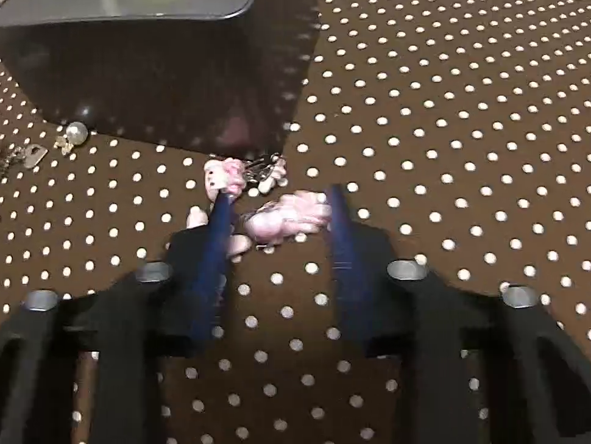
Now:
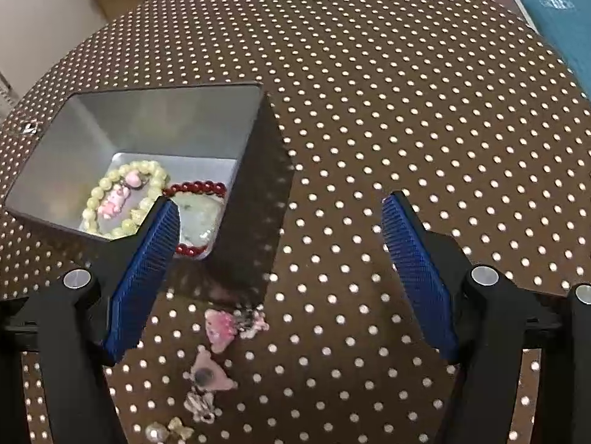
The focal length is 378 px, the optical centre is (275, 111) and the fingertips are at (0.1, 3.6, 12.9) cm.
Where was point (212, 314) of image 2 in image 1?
[214, 164]
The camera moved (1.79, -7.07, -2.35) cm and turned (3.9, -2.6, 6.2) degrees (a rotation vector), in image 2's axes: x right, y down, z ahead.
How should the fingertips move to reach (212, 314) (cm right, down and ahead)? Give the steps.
Match in image 1: (214, 164)
Lens distortion: too large to triangulate
Depth by eye ≈ 17.2 cm
Right of the camera ≈ -3.3 cm
Down from the camera ≈ 10.4 cm
Offset = (right, down, depth) - fingertips = (-3.3, 10.4, 17.2) - (0.1, 3.6, 12.9) = (-3.4, 6.8, 4.3) cm
Is that point where the fingertips would close? no
